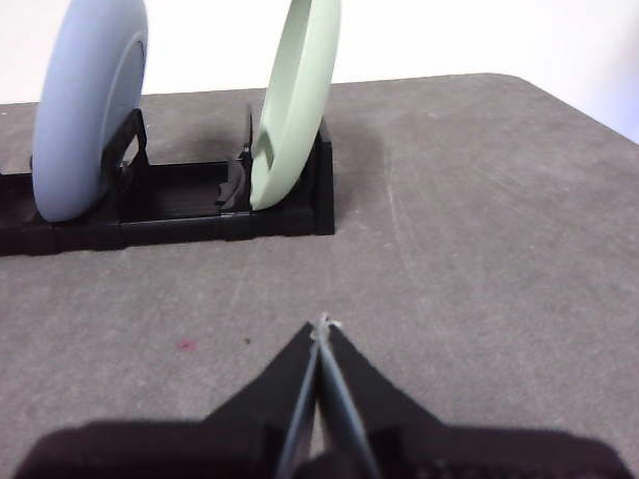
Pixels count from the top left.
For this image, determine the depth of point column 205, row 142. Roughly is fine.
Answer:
about 55 cm
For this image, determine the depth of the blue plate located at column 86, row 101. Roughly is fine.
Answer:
about 30 cm
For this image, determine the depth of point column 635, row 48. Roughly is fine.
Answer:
about 74 cm
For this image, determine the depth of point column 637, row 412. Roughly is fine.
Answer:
about 24 cm
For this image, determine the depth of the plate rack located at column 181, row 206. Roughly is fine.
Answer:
about 42 cm
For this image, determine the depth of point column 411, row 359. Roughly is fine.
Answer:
about 28 cm
